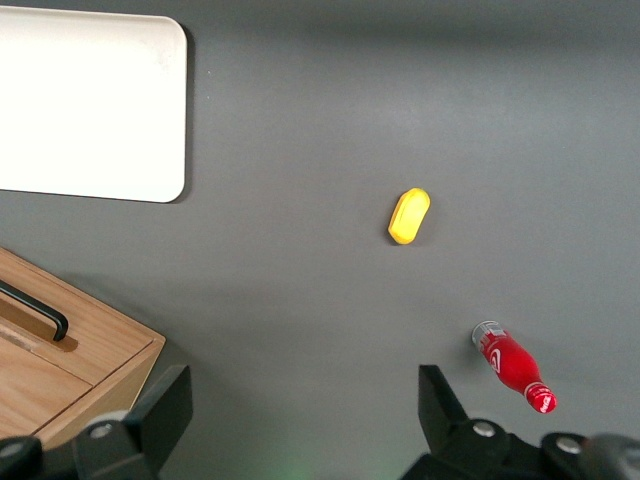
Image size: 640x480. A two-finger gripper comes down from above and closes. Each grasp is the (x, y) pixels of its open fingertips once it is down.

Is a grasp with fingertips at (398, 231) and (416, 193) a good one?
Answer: No

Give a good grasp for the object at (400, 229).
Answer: [[388, 206], [423, 222]]

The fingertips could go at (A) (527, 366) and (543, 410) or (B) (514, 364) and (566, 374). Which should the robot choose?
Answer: A

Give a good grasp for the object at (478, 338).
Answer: [[522, 414], [541, 362]]

